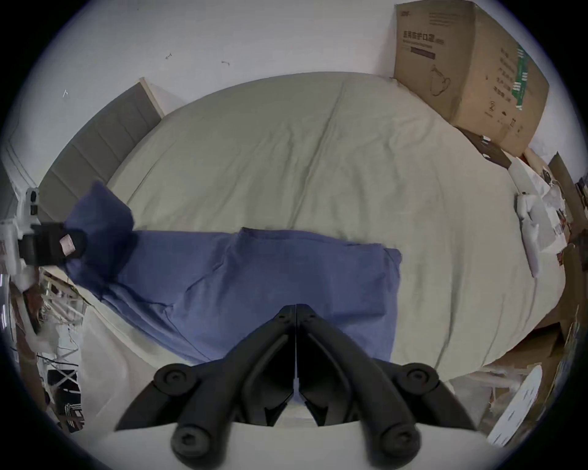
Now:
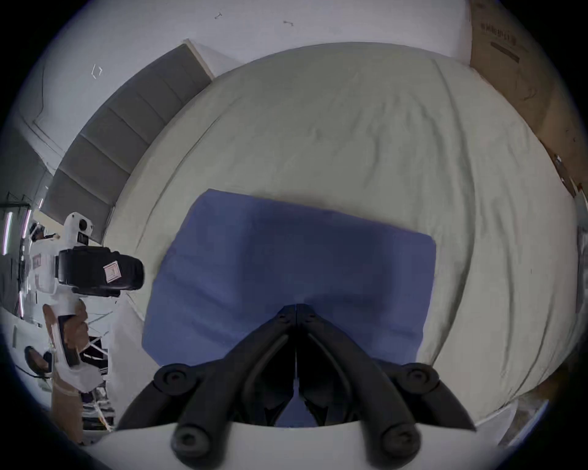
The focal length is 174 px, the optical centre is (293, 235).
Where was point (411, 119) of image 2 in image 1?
[274, 151]
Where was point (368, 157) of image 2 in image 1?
[229, 190]
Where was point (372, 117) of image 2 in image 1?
[244, 157]
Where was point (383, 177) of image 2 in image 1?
[233, 202]
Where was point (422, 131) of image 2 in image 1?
[278, 159]
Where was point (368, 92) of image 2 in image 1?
[253, 133]
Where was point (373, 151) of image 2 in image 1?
[233, 185]
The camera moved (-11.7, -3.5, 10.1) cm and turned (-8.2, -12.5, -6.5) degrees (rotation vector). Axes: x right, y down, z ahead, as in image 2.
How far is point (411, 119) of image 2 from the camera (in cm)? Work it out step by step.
In image 1: (274, 151)
Lens distortion: too large to triangulate
Estimated depth ≈ 17.0 cm
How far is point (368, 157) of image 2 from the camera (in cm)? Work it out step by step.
In image 1: (229, 190)
Lens distortion: too large to triangulate
Estimated depth ≈ 16.7 cm
